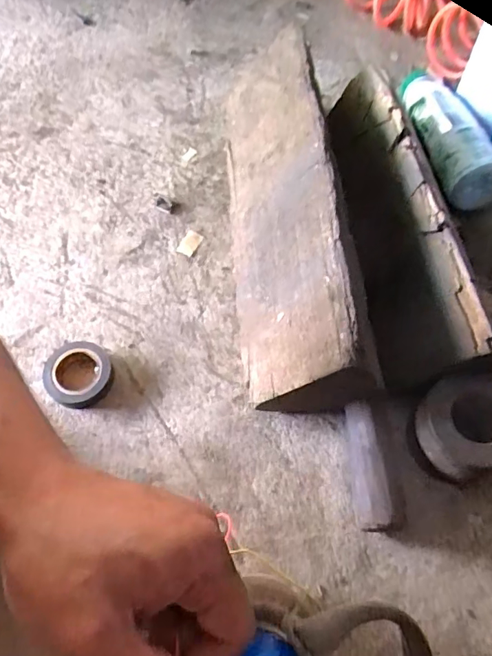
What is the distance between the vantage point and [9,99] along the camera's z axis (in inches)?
25.19

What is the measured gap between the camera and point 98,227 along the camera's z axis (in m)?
0.54

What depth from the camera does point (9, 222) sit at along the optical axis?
548 millimetres

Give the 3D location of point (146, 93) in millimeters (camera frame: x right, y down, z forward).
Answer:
(-131, -308, 663)

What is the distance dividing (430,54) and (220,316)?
560mm

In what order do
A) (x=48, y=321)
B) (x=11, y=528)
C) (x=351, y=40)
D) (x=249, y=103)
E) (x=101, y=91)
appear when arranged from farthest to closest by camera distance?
(x=351, y=40), (x=101, y=91), (x=249, y=103), (x=48, y=321), (x=11, y=528)

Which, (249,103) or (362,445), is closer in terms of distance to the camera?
(362,445)

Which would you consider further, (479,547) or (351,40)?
(351,40)

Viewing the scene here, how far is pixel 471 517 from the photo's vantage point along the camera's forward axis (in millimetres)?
417

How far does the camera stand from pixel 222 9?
2.529 ft

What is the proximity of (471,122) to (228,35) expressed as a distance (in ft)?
1.34

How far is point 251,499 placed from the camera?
0.41m

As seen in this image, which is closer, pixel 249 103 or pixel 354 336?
pixel 354 336

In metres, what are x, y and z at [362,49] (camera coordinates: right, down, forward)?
(0.188, -0.448, 0.810)

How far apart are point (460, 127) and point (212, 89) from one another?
1.090 ft

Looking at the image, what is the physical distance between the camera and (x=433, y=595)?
0.39 m

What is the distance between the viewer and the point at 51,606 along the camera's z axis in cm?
17.8

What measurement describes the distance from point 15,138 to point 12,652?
0.54 metres

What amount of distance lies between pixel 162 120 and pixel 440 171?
1.132 ft

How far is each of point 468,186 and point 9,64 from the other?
0.60m

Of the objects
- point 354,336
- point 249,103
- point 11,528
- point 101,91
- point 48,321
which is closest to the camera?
point 11,528

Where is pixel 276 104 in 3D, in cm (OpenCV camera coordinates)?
(3.2, -23.9, 53.7)

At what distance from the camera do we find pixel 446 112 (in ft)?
1.95
